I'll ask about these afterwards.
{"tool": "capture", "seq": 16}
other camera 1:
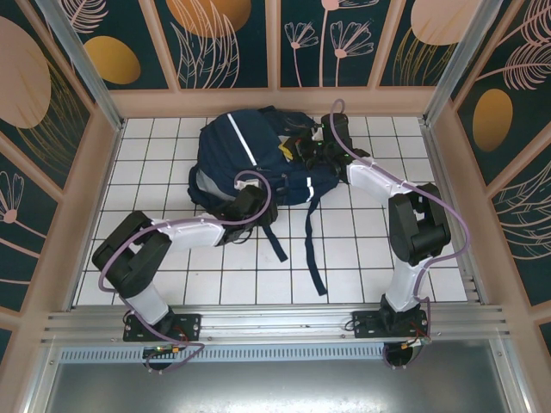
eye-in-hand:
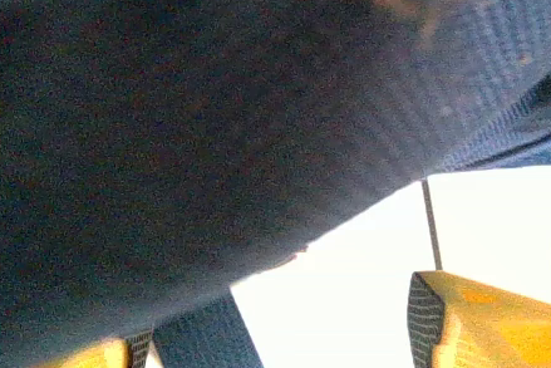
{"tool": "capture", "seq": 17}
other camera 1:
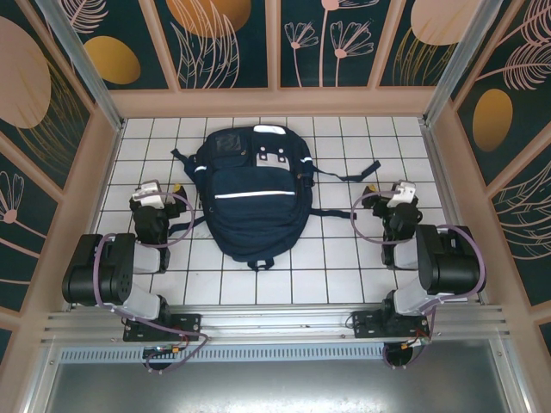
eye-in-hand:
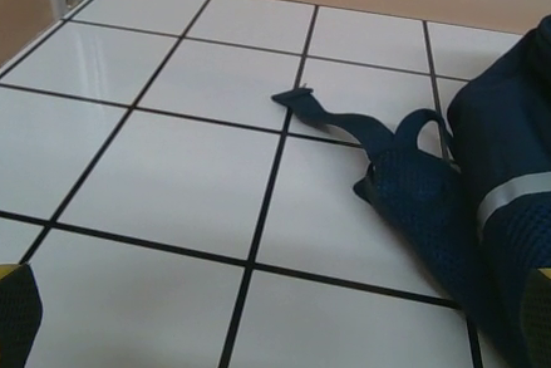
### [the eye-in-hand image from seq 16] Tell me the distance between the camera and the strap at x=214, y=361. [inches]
5.2

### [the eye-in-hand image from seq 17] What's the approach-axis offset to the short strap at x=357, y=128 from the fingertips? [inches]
7.3

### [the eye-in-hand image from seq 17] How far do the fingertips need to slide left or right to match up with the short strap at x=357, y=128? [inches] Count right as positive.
1.8

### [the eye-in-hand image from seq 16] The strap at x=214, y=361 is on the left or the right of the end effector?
left

